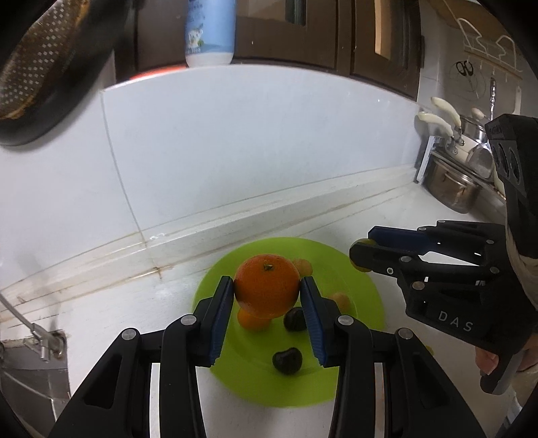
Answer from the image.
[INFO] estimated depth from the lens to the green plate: 166 millimetres
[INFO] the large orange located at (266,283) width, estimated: 37 millimetres
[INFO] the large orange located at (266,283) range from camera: 108 millimetres
